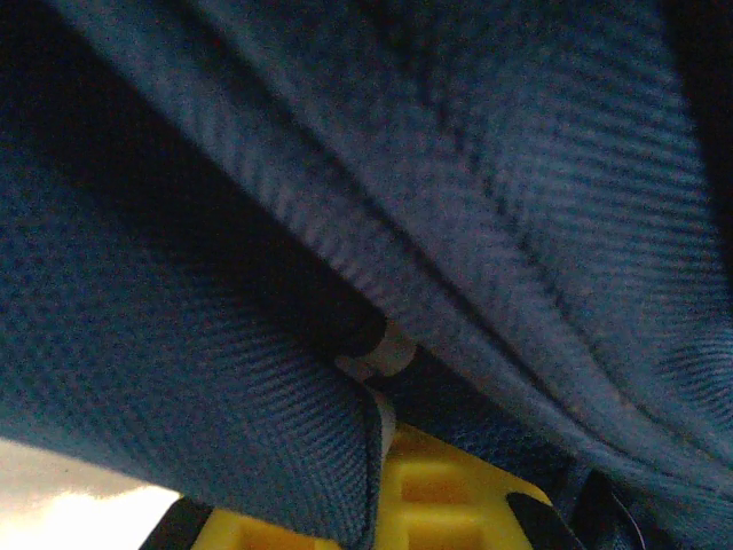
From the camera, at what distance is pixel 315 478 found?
55 mm

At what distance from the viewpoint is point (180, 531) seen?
5.5cm

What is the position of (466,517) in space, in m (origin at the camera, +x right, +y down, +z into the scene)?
(0.014, 0.031, 0.059)

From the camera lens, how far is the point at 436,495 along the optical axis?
0.231 feet

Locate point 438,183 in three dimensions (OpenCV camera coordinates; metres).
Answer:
(0.009, -0.010, 0.049)

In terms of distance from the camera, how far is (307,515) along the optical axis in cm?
5.4

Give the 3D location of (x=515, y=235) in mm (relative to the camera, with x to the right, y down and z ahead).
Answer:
(18, -5, 53)

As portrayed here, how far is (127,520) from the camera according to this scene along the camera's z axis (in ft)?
0.284

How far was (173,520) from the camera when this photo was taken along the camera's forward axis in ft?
0.186

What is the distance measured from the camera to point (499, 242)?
0.053m

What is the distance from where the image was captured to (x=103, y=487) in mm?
83

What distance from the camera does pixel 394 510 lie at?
6.0 cm
